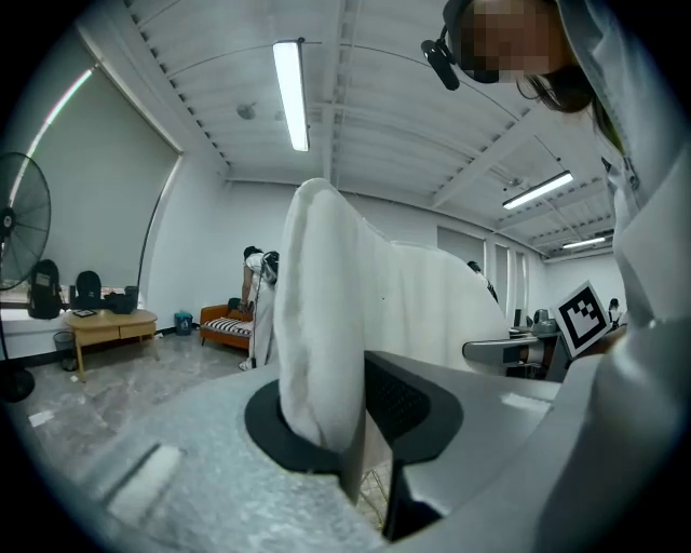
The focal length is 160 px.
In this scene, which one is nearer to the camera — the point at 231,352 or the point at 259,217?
the point at 231,352

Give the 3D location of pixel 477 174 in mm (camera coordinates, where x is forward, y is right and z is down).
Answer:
(1644, 1728, -1315)

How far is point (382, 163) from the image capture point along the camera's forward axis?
2.139m

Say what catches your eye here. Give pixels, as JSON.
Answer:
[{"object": "standing fan", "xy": [22, 232]}]

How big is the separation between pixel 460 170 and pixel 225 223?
12.769 ft

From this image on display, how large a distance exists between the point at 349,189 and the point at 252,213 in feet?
5.669

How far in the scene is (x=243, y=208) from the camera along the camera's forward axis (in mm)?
2486

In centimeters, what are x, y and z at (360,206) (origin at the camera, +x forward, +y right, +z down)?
(275.8, 20.5, -116.2)

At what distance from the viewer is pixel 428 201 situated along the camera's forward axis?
274.4cm

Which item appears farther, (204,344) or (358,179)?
(358,179)

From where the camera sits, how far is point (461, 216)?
2.852 metres

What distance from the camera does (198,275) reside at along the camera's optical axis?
86.18 inches

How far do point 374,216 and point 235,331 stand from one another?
2.717 m

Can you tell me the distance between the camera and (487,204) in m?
2.481

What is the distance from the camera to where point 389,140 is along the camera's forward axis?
5.573 feet

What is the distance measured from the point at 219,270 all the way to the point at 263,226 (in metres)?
1.064

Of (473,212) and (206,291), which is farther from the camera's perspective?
(473,212)

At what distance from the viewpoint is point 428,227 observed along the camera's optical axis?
9.525 feet
